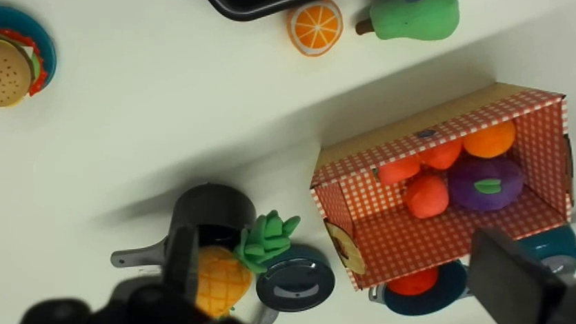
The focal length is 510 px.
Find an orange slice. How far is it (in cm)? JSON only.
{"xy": [316, 18], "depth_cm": 50.2}
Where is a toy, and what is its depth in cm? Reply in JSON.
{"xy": [414, 11], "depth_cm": 48.8}
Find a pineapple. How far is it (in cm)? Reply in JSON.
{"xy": [223, 275], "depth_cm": 55.9}
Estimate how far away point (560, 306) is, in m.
0.11
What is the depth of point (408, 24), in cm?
49.9
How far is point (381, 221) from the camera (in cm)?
67.6
